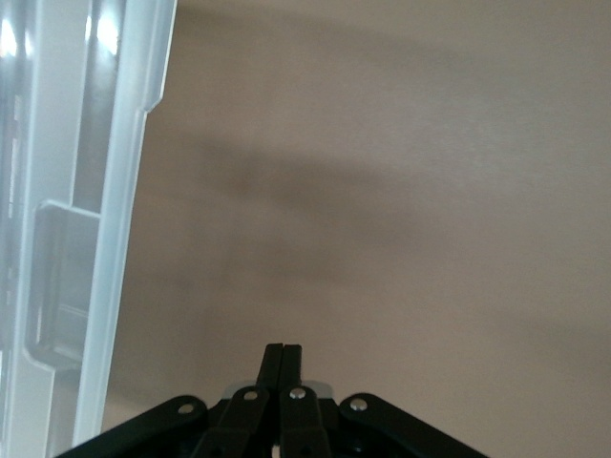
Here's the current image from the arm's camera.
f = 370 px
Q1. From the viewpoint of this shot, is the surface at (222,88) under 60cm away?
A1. Yes.

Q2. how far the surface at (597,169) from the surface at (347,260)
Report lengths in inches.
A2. 8.2

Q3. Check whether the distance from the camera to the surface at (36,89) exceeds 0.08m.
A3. Yes.

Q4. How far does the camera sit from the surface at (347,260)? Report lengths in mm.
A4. 337

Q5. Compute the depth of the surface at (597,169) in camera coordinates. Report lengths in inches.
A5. 11.2

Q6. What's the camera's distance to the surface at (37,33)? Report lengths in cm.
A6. 16.0

